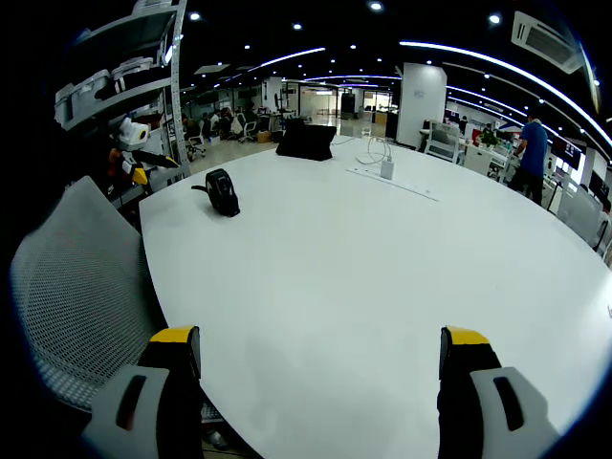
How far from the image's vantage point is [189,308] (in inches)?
8.45

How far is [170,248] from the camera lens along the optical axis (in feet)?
1.02

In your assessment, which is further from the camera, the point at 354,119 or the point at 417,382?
the point at 354,119

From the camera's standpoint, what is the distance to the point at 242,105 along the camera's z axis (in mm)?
5083

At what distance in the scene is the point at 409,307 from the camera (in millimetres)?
220

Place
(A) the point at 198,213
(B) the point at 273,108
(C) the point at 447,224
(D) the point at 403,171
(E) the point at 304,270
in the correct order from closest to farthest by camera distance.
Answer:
(E) the point at 304,270 → (C) the point at 447,224 → (A) the point at 198,213 → (D) the point at 403,171 → (B) the point at 273,108

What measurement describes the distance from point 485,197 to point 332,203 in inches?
22.19

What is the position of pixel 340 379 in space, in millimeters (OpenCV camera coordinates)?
(26, 136, 157)

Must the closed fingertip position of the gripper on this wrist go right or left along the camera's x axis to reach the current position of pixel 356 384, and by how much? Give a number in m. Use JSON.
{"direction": "right", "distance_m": 0.036}

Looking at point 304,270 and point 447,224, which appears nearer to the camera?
point 304,270

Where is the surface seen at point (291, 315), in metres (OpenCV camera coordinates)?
(-0.026, 0.090, 0.218)

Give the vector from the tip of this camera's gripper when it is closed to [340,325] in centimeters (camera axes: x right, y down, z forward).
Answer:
(2.6, 3.7, 8.1)

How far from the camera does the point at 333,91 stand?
4.99 m

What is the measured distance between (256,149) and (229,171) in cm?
375.5

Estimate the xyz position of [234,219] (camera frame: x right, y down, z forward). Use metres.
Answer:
(-0.157, -0.032, 0.381)

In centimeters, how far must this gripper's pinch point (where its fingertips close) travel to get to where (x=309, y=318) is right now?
9.4

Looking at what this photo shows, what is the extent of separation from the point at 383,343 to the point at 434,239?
23.1 centimetres

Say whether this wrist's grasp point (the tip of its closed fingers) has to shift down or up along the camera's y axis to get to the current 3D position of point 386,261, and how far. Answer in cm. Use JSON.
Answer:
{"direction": "up", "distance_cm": 2.3}

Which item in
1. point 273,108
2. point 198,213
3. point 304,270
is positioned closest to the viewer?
point 304,270

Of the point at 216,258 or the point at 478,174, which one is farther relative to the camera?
the point at 478,174

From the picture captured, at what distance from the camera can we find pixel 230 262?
0.28 meters

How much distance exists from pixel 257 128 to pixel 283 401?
5.53m

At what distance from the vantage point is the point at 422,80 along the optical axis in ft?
11.59

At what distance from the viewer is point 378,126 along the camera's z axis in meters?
5.18

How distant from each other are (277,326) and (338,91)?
6.44m

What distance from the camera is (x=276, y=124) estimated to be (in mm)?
4683

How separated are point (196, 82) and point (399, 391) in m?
7.49
